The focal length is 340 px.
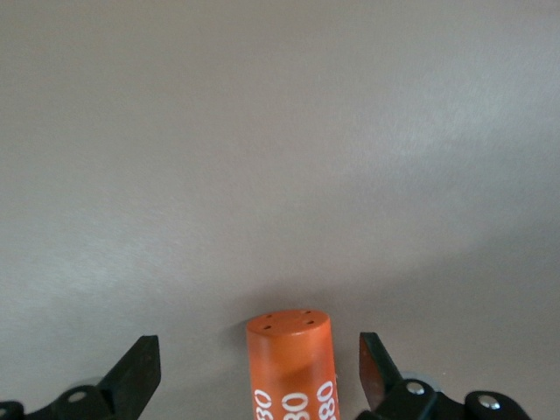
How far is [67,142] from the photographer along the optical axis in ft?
0.680

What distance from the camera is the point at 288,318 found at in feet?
0.608

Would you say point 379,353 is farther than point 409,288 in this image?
No

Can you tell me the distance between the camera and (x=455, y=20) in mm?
203

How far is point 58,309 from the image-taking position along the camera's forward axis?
0.204 meters

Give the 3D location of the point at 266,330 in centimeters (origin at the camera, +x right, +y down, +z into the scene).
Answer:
(-0.8, 5.9, 17.2)

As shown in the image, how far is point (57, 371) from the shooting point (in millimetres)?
202

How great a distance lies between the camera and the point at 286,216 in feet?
0.664

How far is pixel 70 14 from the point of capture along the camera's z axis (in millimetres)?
210

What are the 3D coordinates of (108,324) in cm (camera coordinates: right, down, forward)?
(-10.5, 6.6, 20.3)

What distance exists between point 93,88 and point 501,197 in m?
0.256

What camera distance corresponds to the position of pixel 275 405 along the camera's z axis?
0.534ft

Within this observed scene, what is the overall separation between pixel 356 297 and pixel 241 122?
125mm

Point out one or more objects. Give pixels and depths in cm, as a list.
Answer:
- orange cylinder (290, 368): 16.1 cm

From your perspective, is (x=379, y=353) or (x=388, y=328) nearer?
(x=379, y=353)

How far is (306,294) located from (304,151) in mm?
85

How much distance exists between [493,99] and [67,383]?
30.7 centimetres
